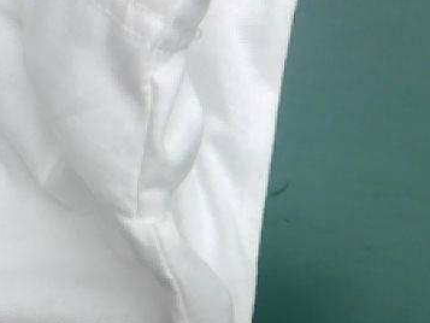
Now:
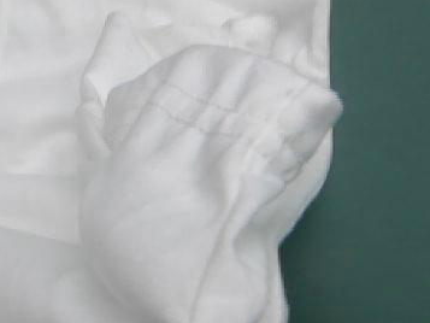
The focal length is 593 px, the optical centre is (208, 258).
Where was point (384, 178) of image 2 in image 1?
out of view
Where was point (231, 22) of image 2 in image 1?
out of view
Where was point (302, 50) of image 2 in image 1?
out of view
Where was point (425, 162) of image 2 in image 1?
out of view
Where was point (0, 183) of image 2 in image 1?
out of view
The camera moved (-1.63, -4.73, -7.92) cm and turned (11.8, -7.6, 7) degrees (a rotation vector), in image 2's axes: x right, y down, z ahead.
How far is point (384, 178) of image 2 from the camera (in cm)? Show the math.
Same point in image 1: out of view, so can't triangulate
Depth by eye ≈ 27.8 cm
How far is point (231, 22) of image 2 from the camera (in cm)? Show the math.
Same point in image 1: out of view, so can't triangulate
Depth by eye ≈ 28.8 cm
